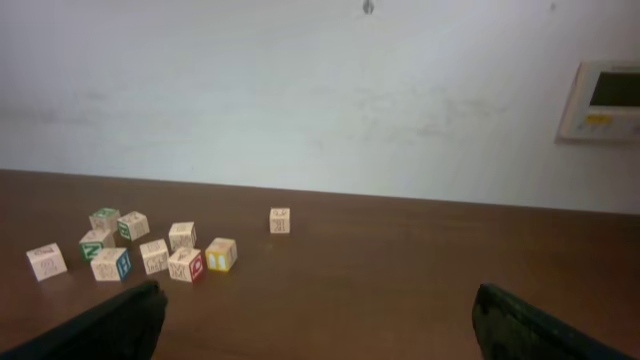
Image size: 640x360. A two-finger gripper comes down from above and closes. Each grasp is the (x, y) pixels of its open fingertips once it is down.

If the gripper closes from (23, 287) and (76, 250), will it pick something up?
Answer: Yes

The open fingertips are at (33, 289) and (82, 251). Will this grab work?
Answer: No

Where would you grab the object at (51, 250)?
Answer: [[15, 281], [78, 254]]

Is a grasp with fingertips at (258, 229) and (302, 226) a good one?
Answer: Yes

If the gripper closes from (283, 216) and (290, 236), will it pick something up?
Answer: Yes

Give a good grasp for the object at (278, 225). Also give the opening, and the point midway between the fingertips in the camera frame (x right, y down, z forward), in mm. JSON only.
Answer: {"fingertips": [[263, 235], [295, 218]], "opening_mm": 70, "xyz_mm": [-59, 77, 522]}

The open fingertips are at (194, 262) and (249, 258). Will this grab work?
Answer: No

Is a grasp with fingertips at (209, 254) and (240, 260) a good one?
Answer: Yes

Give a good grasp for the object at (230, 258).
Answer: [[200, 252], [251, 259]]

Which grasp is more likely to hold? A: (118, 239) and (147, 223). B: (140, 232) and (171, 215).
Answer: A

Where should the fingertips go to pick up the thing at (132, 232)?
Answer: [[121, 243], [155, 223]]

